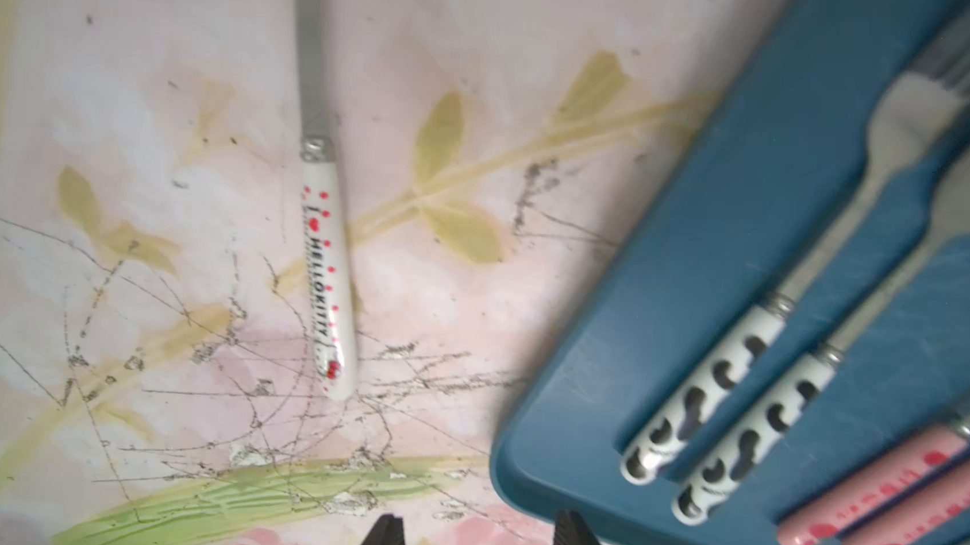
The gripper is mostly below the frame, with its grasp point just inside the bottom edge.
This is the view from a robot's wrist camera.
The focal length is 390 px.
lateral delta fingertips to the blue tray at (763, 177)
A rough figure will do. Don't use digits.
Eighty-four millimetres right.
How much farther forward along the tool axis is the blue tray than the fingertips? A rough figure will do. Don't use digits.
Fifty-seven millimetres.
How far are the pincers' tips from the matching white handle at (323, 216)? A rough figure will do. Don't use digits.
Ninety-two millimetres.
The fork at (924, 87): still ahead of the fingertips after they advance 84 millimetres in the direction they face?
No.
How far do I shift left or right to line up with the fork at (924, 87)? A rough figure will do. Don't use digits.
One hundred fifteen millimetres right.
